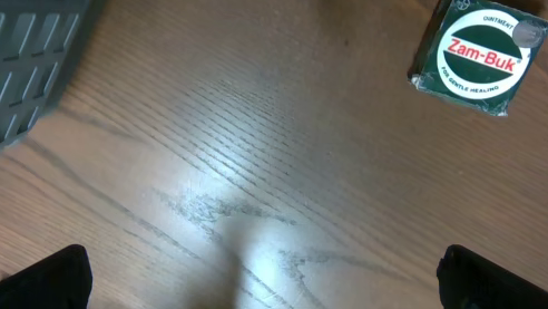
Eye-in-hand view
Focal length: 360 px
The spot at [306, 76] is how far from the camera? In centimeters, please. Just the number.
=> 27.0
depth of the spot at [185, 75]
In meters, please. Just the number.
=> 0.280
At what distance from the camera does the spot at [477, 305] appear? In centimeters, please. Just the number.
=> 8.0
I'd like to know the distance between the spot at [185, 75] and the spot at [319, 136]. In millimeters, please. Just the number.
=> 115
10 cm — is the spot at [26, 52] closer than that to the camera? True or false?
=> False.
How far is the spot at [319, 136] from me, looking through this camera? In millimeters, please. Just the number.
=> 284
